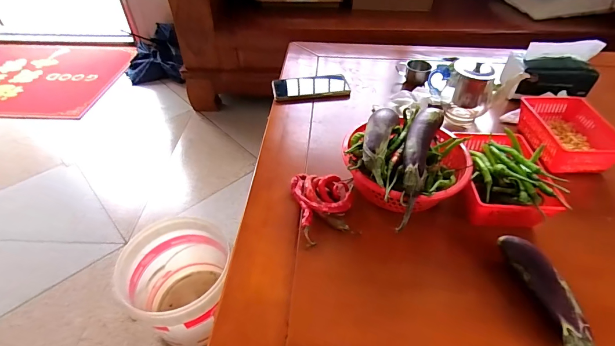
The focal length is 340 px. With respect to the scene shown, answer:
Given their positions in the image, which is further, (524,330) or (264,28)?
(264,28)

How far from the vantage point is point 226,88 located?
5.368 ft

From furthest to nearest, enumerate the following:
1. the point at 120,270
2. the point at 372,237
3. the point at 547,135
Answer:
the point at 120,270 > the point at 547,135 > the point at 372,237

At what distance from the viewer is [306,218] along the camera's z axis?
1.541ft

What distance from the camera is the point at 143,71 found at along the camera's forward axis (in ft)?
6.49

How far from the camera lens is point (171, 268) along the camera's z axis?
3.176 ft

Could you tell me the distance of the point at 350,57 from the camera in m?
0.84

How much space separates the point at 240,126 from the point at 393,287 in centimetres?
141.5

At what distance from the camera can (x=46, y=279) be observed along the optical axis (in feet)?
3.58

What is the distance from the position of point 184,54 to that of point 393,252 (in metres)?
1.39

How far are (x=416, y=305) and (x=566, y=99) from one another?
1.697ft

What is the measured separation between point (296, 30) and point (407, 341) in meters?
1.46

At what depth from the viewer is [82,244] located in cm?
119.1

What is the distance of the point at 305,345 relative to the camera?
37.0 cm

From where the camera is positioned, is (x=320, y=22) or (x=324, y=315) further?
(x=320, y=22)

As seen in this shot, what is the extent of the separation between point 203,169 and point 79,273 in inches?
29.47

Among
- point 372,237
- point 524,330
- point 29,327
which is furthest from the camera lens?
point 29,327

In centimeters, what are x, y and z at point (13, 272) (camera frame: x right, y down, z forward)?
(-92.0, 31.2, 104.9)

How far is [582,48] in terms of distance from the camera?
666 millimetres

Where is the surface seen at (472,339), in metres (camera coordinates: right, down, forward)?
(0.181, 0.184, 0.368)

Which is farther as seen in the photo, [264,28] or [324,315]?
[264,28]

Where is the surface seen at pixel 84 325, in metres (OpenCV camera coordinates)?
(-0.604, 0.414, 0.911)

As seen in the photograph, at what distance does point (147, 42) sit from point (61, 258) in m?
1.65
